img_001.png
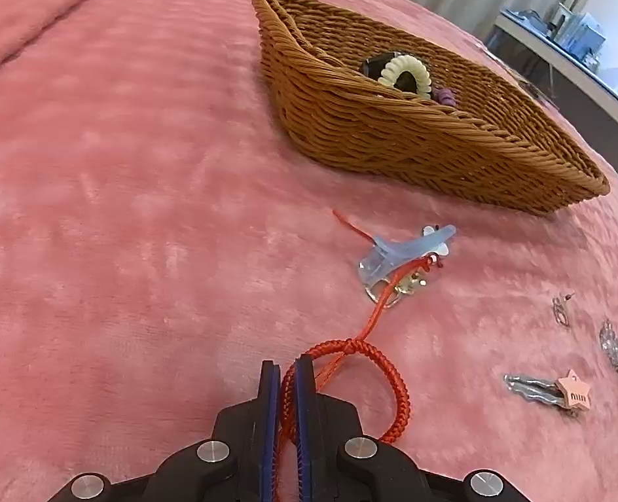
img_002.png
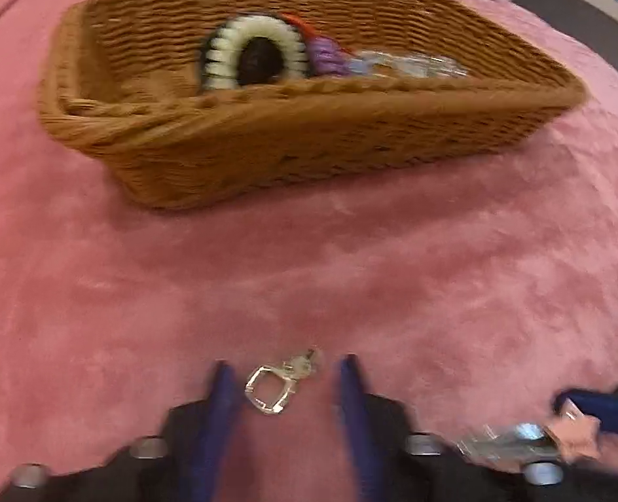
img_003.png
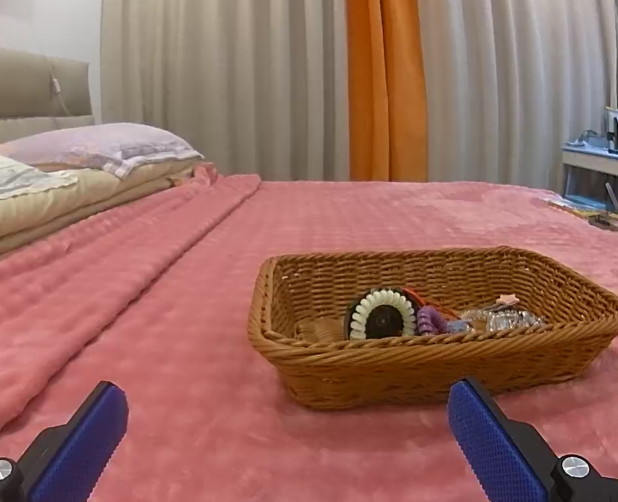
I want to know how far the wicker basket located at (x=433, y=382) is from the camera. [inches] 9.4 inches
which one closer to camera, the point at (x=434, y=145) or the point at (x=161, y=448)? the point at (x=161, y=448)
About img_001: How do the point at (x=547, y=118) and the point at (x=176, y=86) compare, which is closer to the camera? the point at (x=176, y=86)
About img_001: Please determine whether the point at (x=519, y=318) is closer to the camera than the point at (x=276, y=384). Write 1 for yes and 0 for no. 0
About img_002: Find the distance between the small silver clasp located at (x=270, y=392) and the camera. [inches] 4.6 inches
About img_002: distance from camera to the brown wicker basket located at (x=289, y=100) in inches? 4.5 inches
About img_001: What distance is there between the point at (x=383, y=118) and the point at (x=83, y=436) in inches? 6.8 inches
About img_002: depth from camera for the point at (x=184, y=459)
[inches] 2.9 inches
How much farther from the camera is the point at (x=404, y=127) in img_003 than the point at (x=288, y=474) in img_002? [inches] 74.5 inches
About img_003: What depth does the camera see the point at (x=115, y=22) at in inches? 74.3 inches
